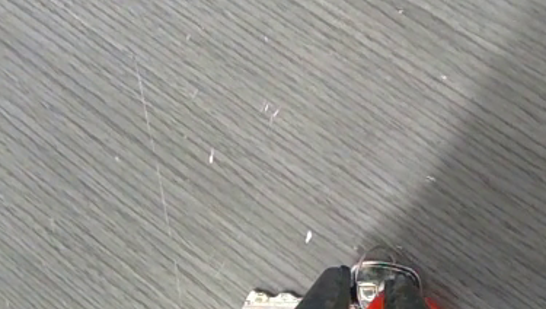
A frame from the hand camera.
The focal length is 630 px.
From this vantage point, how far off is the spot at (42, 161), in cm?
~20.8cm
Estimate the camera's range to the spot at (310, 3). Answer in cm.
~15.5cm
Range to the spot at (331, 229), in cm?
~16.0cm
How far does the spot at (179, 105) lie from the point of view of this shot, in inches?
~7.0in
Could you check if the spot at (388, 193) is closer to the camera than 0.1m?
no
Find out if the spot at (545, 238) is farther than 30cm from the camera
no
